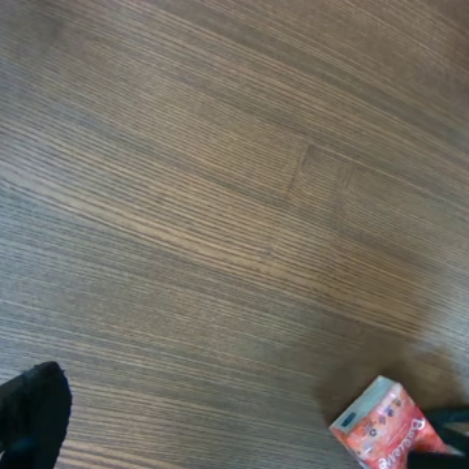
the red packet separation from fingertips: 20.5 centimetres
